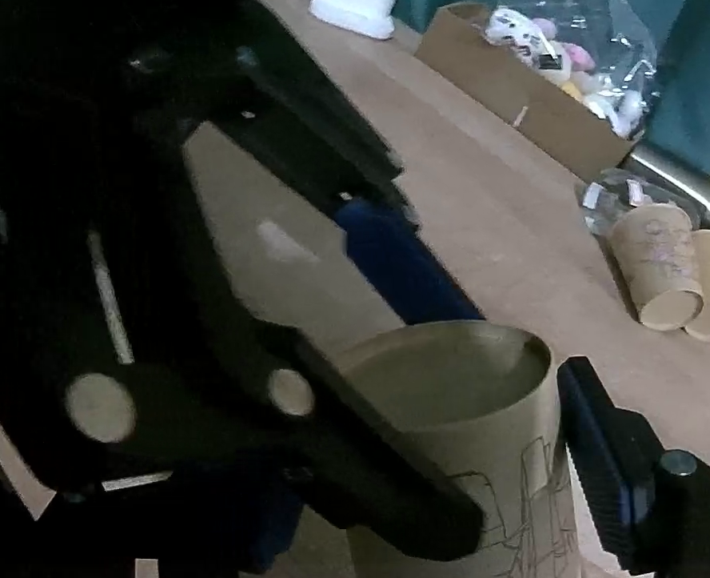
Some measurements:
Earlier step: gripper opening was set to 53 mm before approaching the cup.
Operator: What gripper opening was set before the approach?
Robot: 53 mm
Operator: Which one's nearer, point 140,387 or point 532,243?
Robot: Point 140,387 is the nearer one.
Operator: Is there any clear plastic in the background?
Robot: Yes, there is clear plastic wrapping in and near the open container at the back.
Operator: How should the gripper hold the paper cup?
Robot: Grip it gently around the sides so the thin wall isn't crushed.
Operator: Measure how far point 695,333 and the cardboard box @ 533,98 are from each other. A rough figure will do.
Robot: Somewhere around 279 millimetres.
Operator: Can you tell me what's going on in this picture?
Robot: A dark gripper has its fingers around a brown paper cup over a tabletop, with more cups and an open cardboard box of soft-looking toys in the background.
